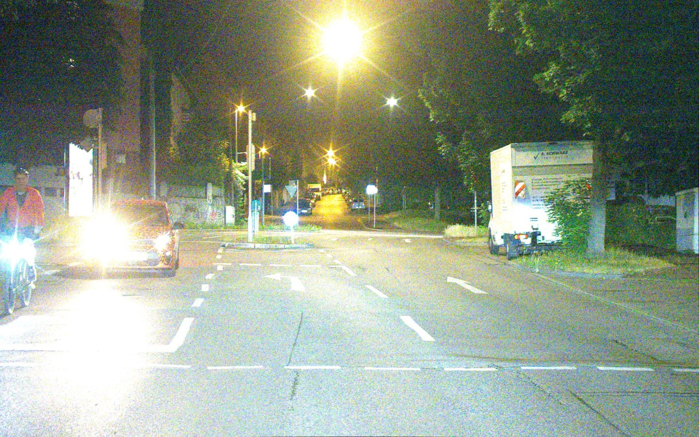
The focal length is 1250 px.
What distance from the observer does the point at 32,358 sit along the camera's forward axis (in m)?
12.1

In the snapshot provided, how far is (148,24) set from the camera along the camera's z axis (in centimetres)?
7333

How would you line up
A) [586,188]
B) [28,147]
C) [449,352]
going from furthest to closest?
[28,147]
[586,188]
[449,352]

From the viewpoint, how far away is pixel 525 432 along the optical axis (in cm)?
842

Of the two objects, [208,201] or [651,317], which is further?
[208,201]

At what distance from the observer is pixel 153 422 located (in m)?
8.69

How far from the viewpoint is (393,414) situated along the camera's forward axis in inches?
358

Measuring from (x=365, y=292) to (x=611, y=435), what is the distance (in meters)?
13.0

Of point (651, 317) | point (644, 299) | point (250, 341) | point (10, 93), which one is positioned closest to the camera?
point (250, 341)

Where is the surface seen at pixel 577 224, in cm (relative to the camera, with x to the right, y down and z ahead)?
(539, 24, 2927)

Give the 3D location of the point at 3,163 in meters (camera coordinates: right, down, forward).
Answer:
(-14.51, -2.13, 52.72)

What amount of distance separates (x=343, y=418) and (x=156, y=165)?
72.2m

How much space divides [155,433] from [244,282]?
571 inches

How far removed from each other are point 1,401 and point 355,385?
2.87 meters

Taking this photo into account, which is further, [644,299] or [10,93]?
[10,93]

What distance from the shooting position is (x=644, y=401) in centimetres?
979

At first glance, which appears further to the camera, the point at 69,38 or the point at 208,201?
the point at 208,201

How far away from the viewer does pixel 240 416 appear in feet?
29.3

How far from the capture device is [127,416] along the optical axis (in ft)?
29.1

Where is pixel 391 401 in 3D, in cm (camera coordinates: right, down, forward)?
(34, 145, 971)

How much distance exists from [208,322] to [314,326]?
54.9 inches

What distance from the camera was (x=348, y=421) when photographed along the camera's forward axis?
8749 mm

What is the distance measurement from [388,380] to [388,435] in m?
2.65
